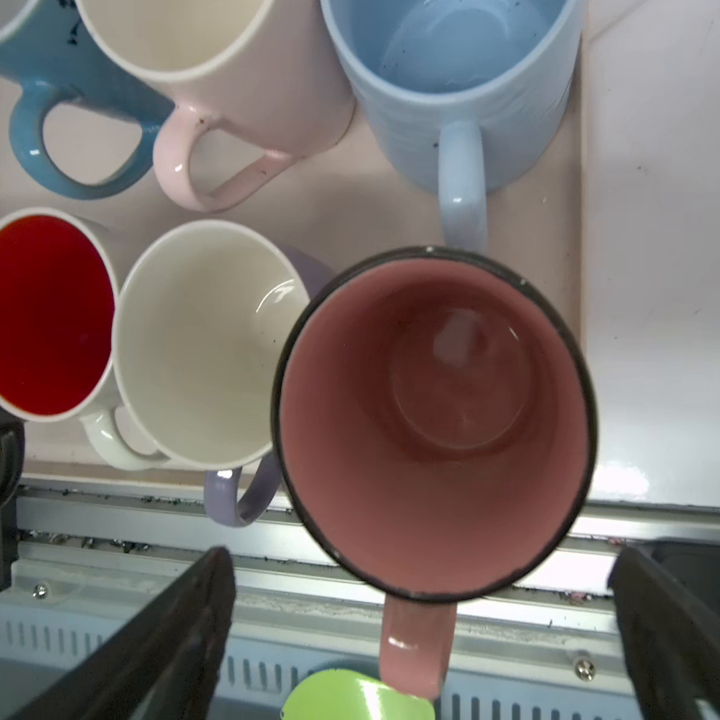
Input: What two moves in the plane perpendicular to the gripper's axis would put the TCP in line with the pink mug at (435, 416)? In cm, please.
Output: right: 1.2 centimeters, down: 4.3 centimeters
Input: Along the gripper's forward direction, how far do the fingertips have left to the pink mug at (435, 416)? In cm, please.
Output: 11.4 centimeters
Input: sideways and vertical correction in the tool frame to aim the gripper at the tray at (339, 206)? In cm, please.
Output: left: 4.1 centimeters, up: 4.9 centimeters
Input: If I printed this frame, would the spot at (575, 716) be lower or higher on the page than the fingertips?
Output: lower
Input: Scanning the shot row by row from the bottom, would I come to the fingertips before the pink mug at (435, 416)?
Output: yes
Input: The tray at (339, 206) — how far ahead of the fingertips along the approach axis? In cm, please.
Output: 17.6 centimeters
